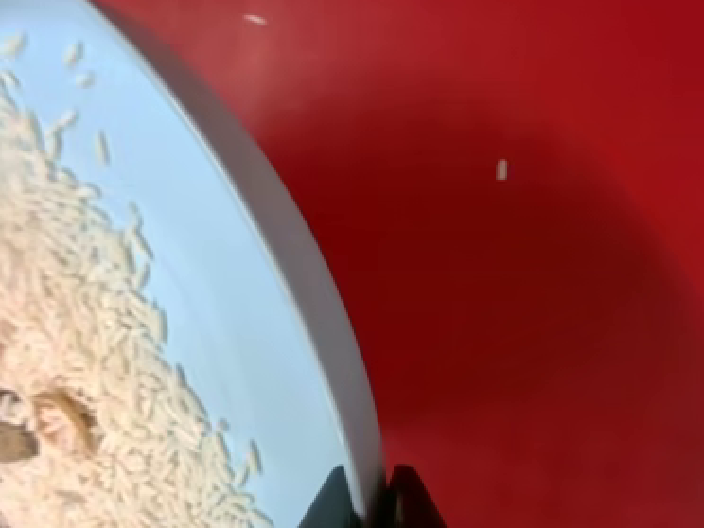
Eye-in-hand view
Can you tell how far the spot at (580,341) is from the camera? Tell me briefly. Maybe 0.190 meters.
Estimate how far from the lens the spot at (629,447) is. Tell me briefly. Somewhere near 0.190 meters.
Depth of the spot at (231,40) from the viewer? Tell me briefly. Its depth is about 0.211 meters.
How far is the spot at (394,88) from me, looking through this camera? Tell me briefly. Around 0.197 meters.
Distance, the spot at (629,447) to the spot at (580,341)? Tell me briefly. Around 0.038 meters.
